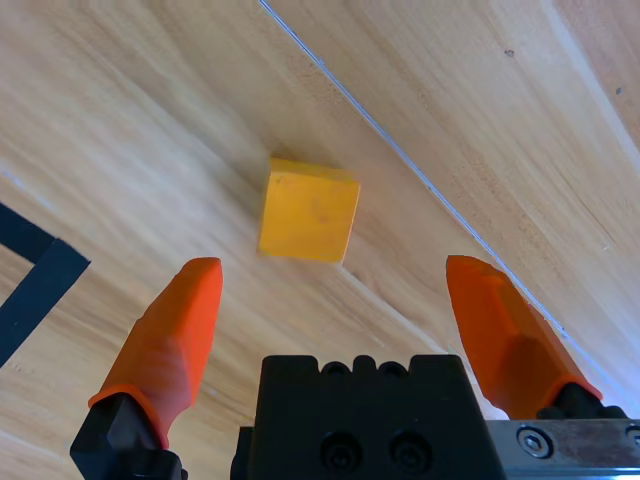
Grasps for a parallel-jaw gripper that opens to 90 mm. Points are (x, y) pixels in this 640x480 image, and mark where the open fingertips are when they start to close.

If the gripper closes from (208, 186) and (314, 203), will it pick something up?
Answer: No

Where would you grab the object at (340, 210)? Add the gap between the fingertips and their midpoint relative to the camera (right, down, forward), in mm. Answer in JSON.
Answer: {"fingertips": [[239, 193], [361, 210]], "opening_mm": 63, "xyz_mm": [-9, -24, 200]}

